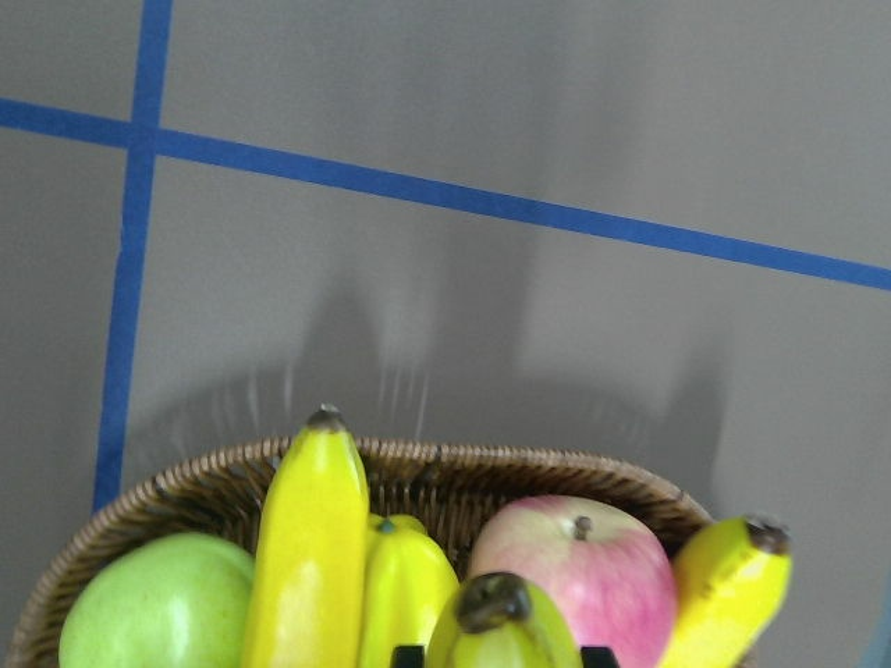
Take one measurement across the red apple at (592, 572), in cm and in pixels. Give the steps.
Physical span ≈ 7.4 cm
Endpoints: (497, 512), (672, 622)
Span in the image = sqrt((672 - 497)^2 + (622 - 512)^2) = 207 px
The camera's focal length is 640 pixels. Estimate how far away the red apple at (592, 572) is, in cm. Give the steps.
Distance from the camera = focal length * physical span / span in the image = 640 * 7.4 / 207 = 22.9 cm
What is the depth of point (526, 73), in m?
0.264
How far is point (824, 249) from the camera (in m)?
0.305
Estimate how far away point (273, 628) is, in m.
0.202
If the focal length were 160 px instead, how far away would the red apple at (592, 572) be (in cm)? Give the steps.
Distance from the camera = focal length * physical span / span in the image = 160 * 7.4 / 207 = 5.7 cm
